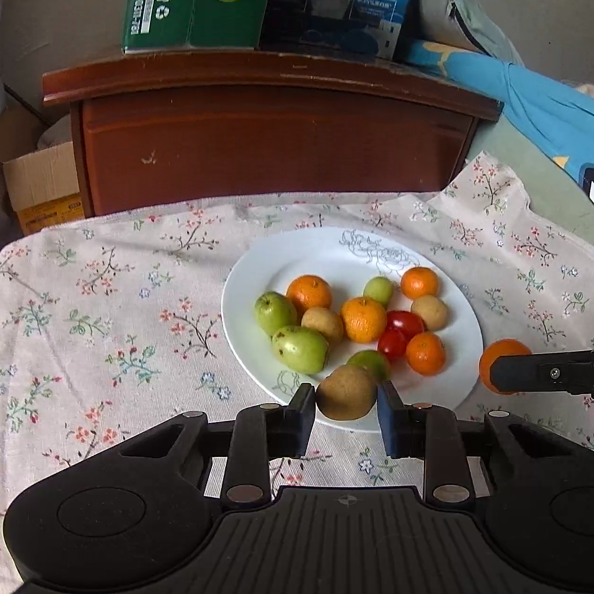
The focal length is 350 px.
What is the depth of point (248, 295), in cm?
25.1
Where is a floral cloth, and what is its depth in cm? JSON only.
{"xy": [97, 334], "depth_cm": 20.6}
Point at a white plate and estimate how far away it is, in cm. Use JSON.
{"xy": [347, 258], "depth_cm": 32.0}
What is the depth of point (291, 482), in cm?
17.6
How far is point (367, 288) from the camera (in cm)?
27.5
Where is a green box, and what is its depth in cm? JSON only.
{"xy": [200, 25], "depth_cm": 18.7}
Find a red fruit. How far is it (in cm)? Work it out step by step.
Pixel: (391, 343)
Edge pixels: (382, 335), (404, 352)
Span in the image = √((404 − 382)² + (352 − 335)²) = 28 px
Physical span ≈ 2.0 cm
Depth = focal length × physical span ÷ span in the image = 350 × 2.0 ÷ 28 = 25.0 cm
